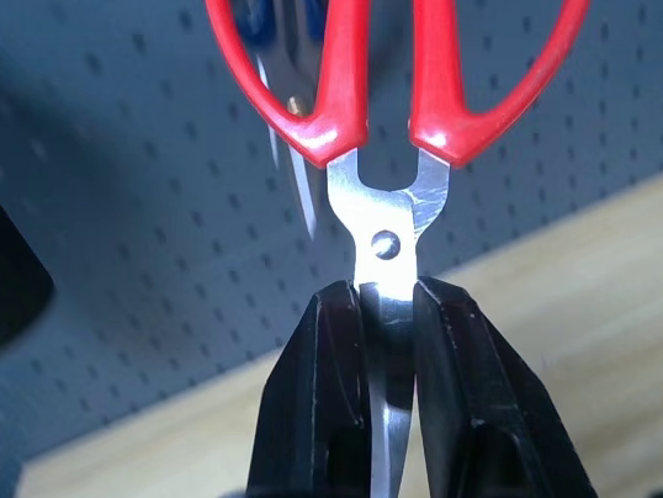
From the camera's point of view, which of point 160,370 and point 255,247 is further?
point 160,370

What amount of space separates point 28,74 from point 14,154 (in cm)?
4.4

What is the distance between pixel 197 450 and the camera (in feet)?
1.102

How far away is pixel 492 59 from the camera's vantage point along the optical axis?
0.893ft

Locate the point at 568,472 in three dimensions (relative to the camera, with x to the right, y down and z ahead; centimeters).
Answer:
(3.0, 2.8, 5.9)

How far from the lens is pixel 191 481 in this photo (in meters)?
0.319

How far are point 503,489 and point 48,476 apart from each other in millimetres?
420

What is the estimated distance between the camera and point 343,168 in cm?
10.2

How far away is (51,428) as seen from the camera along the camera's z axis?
37.8 centimetres

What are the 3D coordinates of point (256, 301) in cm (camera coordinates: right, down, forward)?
(-5.3, 3.7, 34.3)

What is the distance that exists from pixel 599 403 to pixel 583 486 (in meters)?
0.233

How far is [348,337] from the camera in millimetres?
80

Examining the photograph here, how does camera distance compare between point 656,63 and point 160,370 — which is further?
point 160,370

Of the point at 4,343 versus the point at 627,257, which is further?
the point at 627,257

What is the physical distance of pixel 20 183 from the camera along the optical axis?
258mm

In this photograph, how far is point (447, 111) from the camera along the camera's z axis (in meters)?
0.096

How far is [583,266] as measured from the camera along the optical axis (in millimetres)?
321

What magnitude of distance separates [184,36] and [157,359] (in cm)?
23.0

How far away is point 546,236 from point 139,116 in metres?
0.284

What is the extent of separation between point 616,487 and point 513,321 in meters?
0.112

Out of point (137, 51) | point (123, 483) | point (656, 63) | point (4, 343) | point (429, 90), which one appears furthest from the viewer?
point (123, 483)

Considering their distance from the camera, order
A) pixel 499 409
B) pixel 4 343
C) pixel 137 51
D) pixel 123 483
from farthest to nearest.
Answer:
1. pixel 123 483
2. pixel 137 51
3. pixel 4 343
4. pixel 499 409

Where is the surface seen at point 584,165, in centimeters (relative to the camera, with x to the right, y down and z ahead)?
(17.7, -5.8, 33.2)
